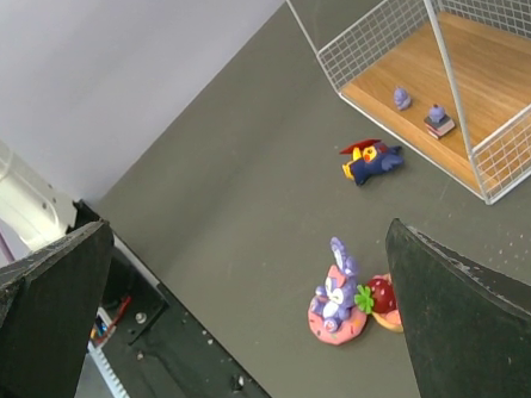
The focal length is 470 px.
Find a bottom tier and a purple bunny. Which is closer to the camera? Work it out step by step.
Bottom tier: at (505, 69), depth ≈ 54.6 cm
Purple bunny: at (333, 302), depth ≈ 44.9 cm
Comparison: 44.9 < 54.6
Closer: purple bunny
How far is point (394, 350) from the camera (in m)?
0.421
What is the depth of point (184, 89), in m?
0.967
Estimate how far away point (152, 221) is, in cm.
75.3
